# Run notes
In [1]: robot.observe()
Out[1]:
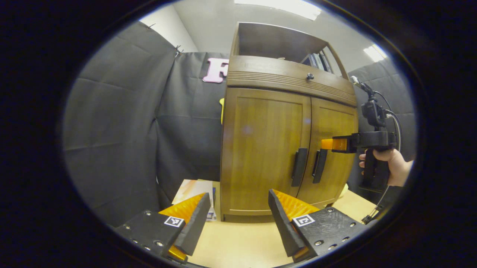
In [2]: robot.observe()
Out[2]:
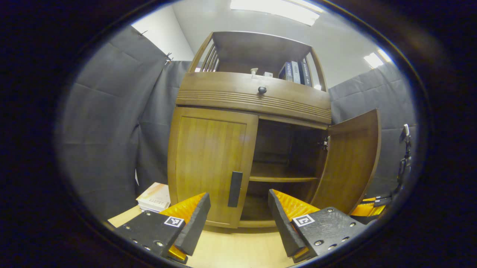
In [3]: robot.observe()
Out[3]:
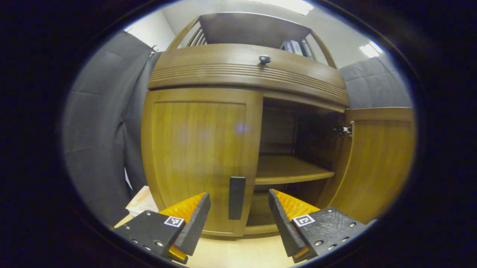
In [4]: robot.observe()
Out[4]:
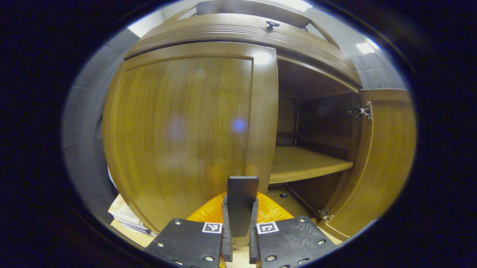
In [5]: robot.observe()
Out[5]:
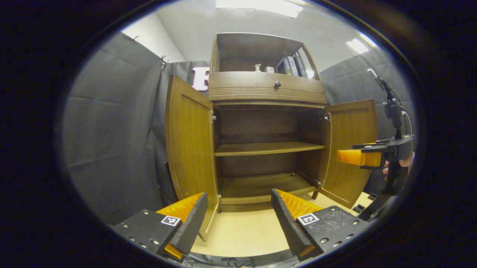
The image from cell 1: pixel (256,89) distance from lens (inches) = 13.3
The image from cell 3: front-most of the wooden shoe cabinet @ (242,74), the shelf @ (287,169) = wooden shoe cabinet
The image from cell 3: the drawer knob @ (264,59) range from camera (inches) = 8.4
